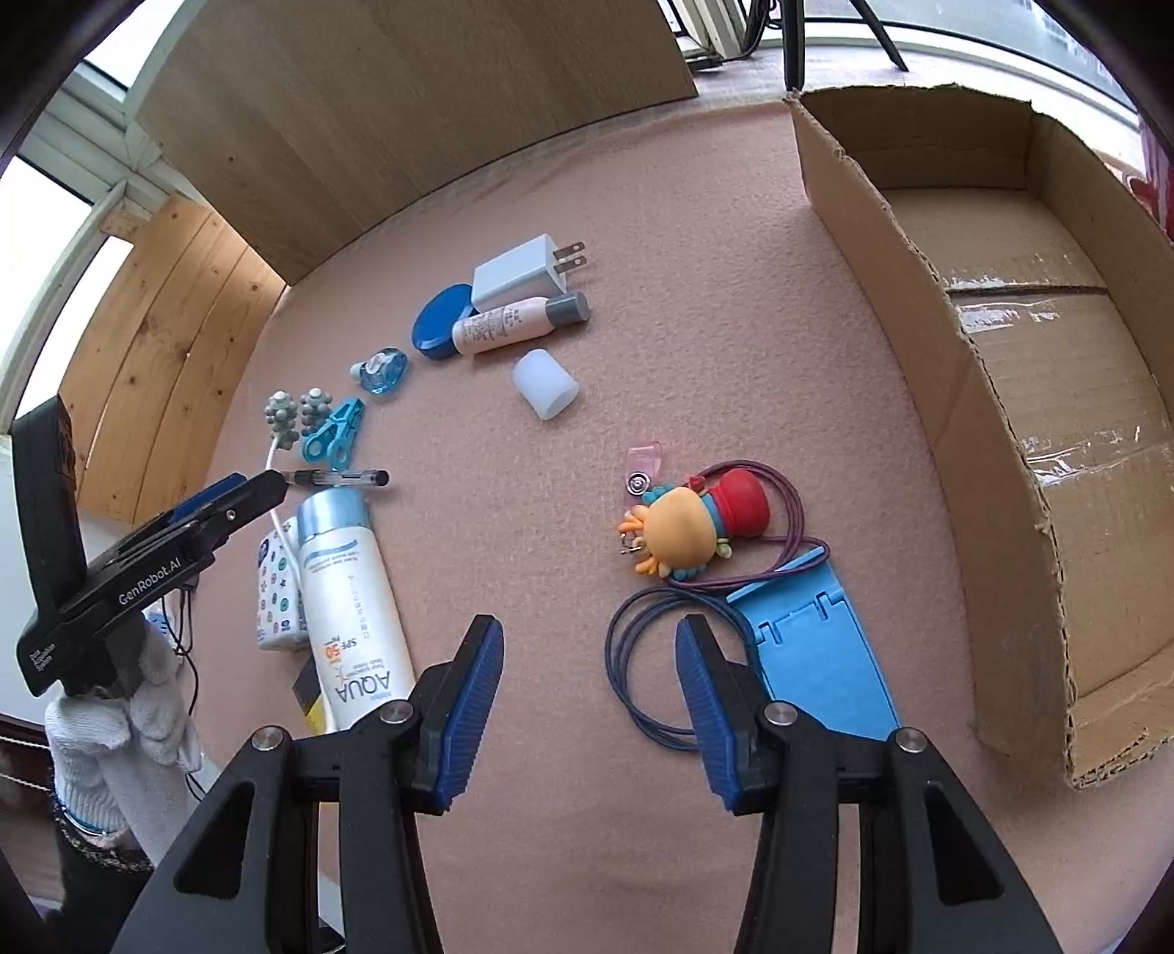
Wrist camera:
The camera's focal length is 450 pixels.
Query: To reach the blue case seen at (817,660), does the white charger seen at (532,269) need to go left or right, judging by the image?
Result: Right
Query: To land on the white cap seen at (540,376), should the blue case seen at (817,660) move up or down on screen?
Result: Up
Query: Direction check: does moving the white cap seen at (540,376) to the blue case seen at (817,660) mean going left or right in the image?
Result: Right
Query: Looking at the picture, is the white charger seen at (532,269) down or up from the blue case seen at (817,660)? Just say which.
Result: Up
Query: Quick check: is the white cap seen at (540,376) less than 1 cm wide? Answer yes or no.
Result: No
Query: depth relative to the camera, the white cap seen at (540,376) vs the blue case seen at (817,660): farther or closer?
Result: Farther
